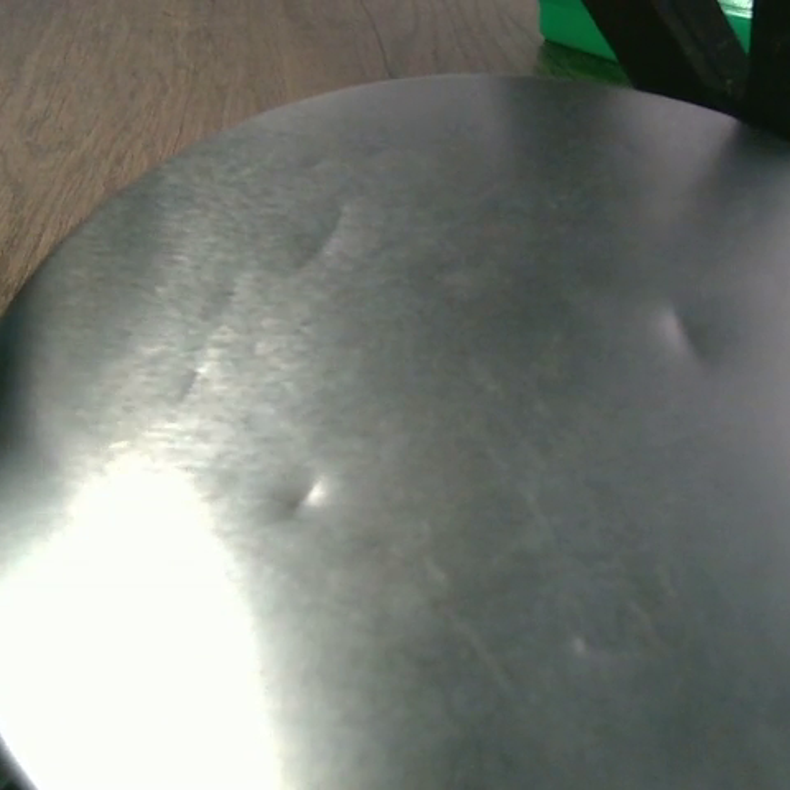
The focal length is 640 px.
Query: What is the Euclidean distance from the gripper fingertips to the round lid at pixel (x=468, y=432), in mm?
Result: 59 millimetres.
